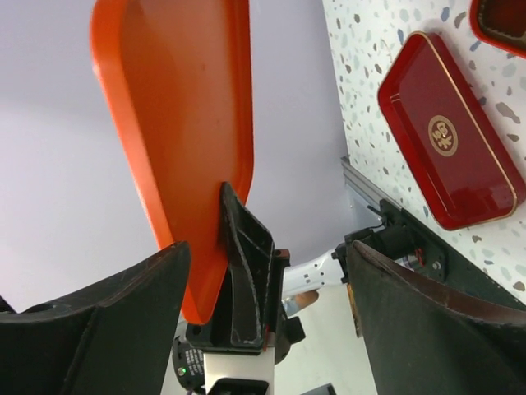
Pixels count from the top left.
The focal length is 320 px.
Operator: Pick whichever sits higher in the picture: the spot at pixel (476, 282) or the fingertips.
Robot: In the picture, the fingertips appear higher than the spot at pixel (476, 282).
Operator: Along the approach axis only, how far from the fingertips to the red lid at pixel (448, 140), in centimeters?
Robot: 24.5 centimeters along the approach axis.
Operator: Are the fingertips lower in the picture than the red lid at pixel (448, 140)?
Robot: Yes.
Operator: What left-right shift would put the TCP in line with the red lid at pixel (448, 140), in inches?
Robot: 9.1 inches to the right.
